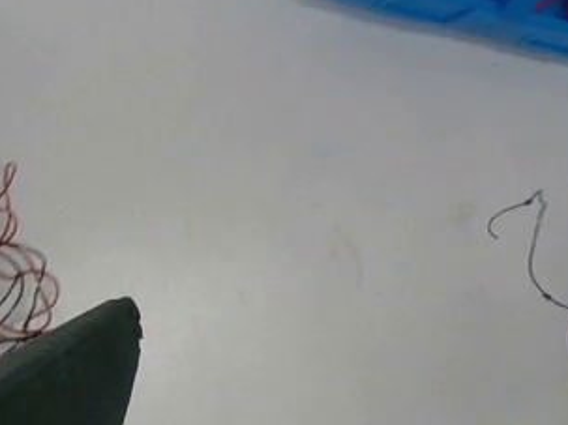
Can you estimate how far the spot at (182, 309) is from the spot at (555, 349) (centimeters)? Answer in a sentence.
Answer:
The spot at (555, 349) and the spot at (182, 309) sit about 33.5 cm from each other.
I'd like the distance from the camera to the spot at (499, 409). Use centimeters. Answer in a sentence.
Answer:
The camera sees the spot at (499, 409) at a depth of 56.6 cm.
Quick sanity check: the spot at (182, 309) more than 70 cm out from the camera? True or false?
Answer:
False.
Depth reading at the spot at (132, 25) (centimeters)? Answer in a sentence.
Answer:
The distance from the camera to the spot at (132, 25) is 47.1 cm.
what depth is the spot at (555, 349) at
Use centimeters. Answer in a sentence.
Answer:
The distance between the lens and the spot at (555, 349) is 60.7 cm.
